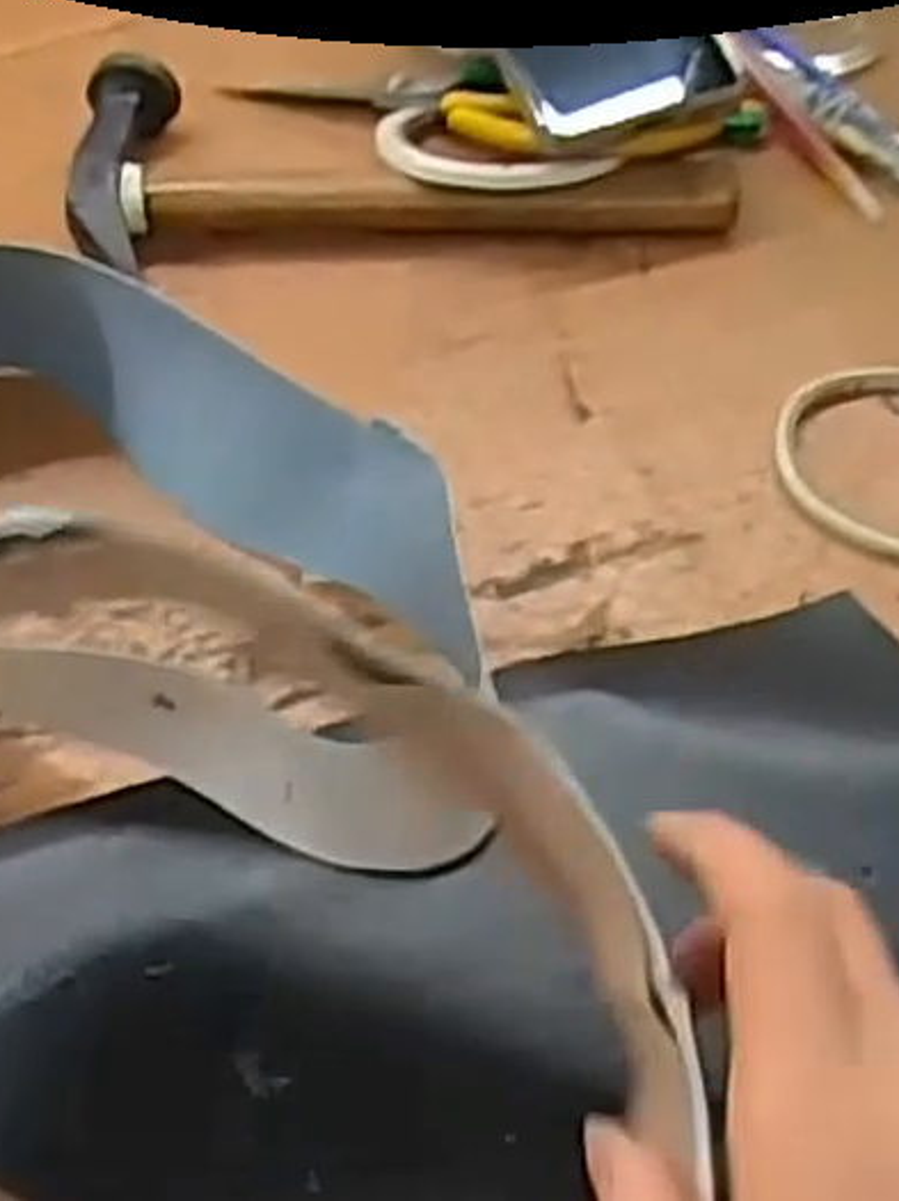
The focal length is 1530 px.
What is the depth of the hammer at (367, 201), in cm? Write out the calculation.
Edge pixels: (86, 104), (736, 218)
Actual span across the line of sight ≈ 24.5 cm
Apparent span = sqrt((736 - 86)^2 + (218 - 104)^2) = 660 px
Distance = focal length * actual span / apparent span = 1530 * 24.5 / 660 = 56.8 cm
